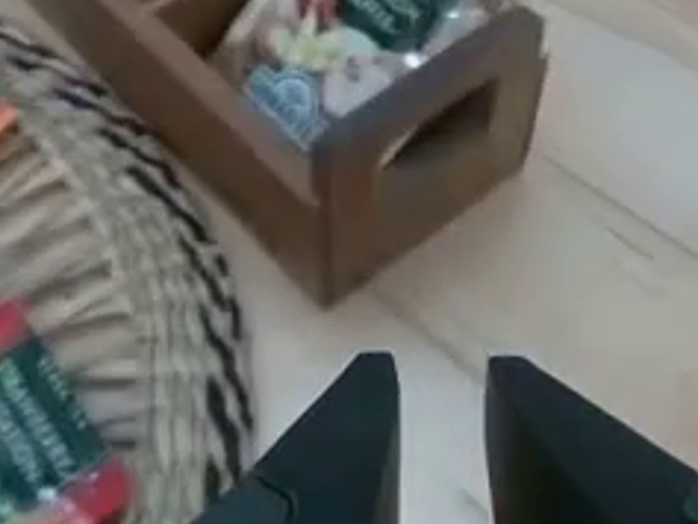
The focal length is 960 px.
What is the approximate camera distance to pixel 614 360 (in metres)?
0.251

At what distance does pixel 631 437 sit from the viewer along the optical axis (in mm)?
84

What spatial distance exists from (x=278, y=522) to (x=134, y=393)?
0.179 metres

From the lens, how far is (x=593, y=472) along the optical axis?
76 mm

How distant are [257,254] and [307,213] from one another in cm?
4.3

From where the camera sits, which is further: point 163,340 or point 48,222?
point 48,222

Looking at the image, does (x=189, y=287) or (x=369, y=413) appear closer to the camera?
(x=369, y=413)

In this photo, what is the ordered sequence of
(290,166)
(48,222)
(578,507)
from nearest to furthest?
(578,507) < (290,166) < (48,222)

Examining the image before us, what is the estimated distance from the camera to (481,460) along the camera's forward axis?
23.7cm

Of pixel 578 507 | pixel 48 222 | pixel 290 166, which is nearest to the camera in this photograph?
pixel 578 507

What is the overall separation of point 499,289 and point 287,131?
72 millimetres

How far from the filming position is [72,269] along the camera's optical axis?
26.0 centimetres

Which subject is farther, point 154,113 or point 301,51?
point 154,113

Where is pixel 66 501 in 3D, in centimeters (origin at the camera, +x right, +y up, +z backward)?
(-6.5, -5.5, -22.2)

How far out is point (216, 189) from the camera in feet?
0.899

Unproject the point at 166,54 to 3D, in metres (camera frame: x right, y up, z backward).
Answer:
(-0.048, 0.054, -0.249)

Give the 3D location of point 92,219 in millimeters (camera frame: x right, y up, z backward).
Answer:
(-72, 12, -270)

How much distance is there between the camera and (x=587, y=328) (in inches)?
10.10

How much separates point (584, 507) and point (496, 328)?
18.5 cm

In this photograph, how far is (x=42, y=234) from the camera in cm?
26.7

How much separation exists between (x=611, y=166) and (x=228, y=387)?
13.2 centimetres

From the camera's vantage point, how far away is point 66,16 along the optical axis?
29.4 centimetres

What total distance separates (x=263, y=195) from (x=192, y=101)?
31 mm
